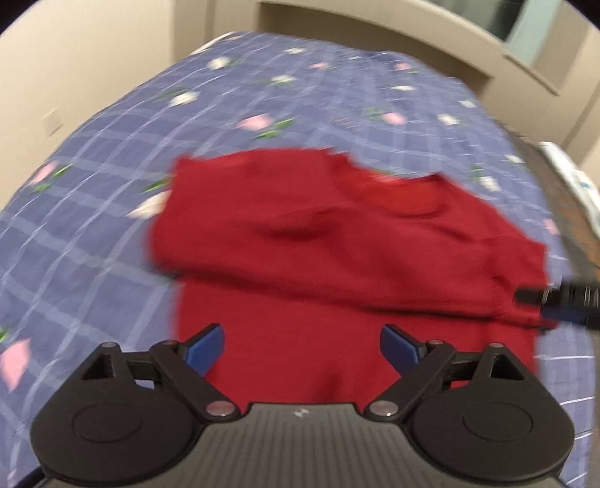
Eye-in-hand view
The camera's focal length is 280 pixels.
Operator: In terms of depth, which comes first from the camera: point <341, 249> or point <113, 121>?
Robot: Point <341, 249>
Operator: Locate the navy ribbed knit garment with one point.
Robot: Not in the image
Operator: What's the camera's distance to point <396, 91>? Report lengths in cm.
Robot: 56.2 centimetres
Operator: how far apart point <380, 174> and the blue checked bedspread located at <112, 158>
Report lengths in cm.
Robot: 34.2 centimetres
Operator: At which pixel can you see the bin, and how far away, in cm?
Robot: Not found
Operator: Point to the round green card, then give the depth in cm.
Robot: Not in this picture
